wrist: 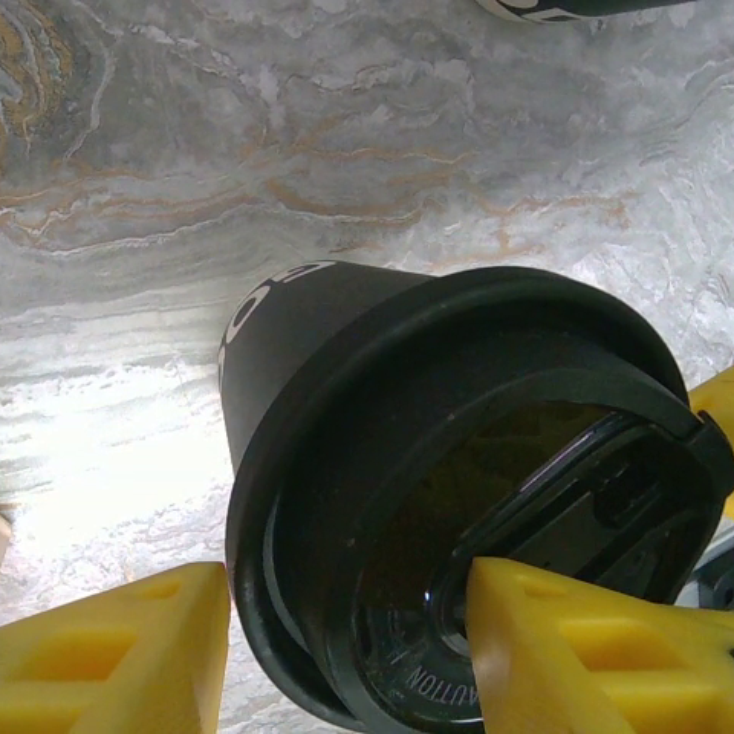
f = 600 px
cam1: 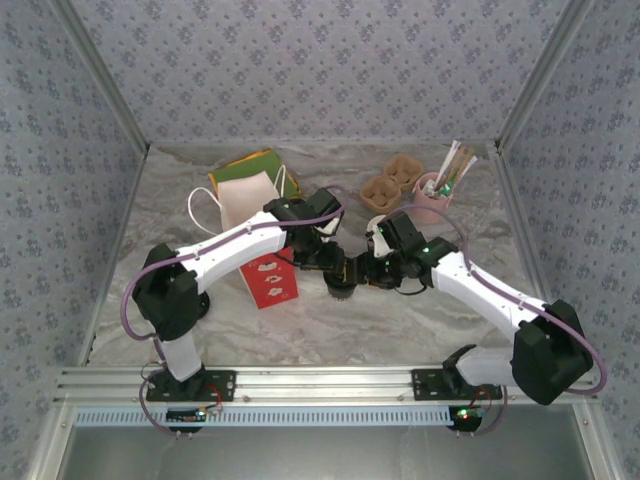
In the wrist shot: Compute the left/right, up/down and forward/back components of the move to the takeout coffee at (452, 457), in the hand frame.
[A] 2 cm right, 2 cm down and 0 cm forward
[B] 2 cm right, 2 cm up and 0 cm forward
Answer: [B] 2 cm right, 2 cm up and 0 cm forward
